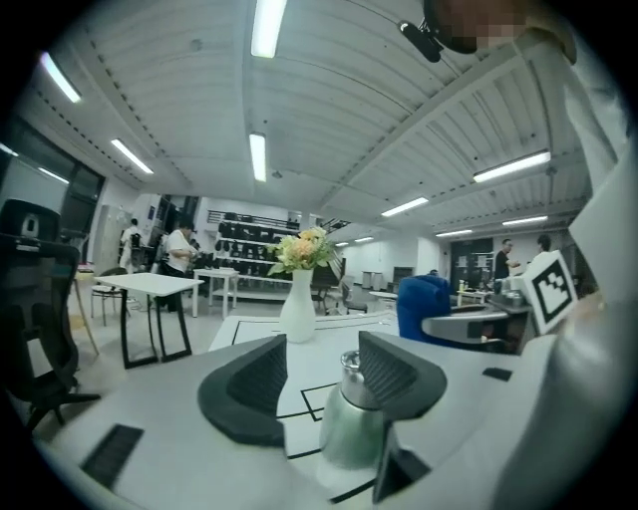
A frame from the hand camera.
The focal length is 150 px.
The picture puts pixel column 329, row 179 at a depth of 9 feet.
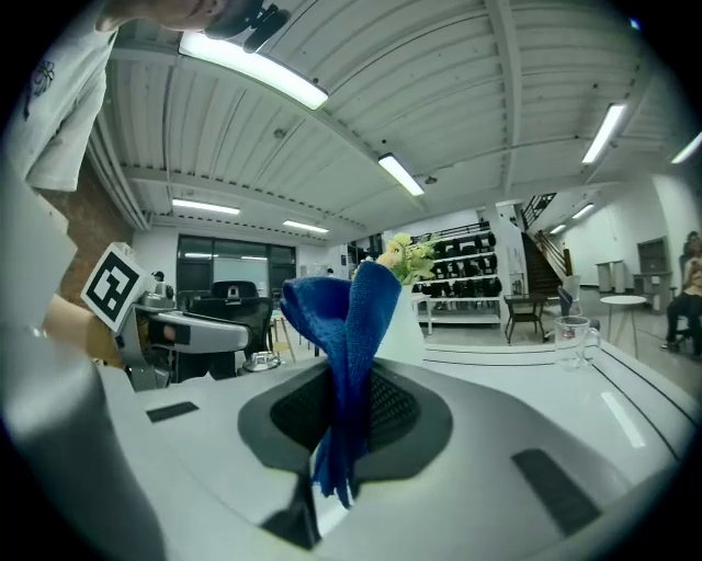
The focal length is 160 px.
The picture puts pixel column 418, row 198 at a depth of 10 feet.
